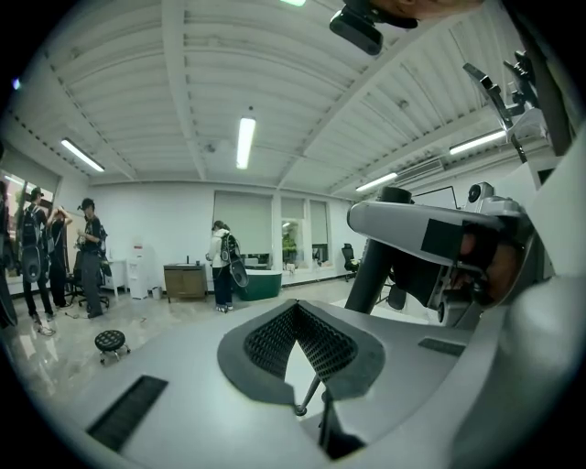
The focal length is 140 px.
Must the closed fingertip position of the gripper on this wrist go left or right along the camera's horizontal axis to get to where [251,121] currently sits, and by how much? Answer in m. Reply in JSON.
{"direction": "left", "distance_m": 0.520}

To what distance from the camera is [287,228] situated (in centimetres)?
395.0

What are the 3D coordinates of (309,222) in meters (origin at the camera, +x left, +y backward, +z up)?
(-0.435, -4.189, 0.343)

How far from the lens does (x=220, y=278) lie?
203.2cm

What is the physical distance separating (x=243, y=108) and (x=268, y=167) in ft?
5.18

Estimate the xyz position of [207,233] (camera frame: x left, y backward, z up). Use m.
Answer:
(2.112, -3.031, 0.006)

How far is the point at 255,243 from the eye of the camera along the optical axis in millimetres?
3591

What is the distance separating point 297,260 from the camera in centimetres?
400.2

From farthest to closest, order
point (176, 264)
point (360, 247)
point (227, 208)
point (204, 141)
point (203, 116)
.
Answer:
point (360, 247), point (227, 208), point (176, 264), point (204, 141), point (203, 116)

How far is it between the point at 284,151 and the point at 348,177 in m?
2.14

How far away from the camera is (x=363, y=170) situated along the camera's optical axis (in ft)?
10.06

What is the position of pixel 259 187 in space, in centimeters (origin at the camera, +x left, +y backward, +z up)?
(96.9, -365.0, 127.1)

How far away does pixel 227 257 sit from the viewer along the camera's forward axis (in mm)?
2027

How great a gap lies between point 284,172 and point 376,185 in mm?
2879

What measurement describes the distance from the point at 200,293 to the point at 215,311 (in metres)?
0.63

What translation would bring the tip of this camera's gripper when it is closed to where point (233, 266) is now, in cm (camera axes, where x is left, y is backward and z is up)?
(100.6, -199.2, -47.7)

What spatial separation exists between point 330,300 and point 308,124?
10.749ft

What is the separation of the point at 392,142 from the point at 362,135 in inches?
26.75

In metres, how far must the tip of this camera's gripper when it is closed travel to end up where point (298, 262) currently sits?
3.99

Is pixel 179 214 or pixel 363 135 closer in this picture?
pixel 363 135

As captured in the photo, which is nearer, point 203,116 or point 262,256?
point 203,116

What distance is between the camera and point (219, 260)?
6.609 ft

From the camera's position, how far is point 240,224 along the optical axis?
3464 millimetres

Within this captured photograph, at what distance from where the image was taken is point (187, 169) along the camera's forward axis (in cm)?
257.4

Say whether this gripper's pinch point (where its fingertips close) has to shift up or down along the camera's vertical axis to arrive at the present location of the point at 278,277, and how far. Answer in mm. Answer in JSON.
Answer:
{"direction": "down", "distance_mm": 906}

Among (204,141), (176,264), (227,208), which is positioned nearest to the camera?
(204,141)

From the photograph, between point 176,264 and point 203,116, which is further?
point 176,264
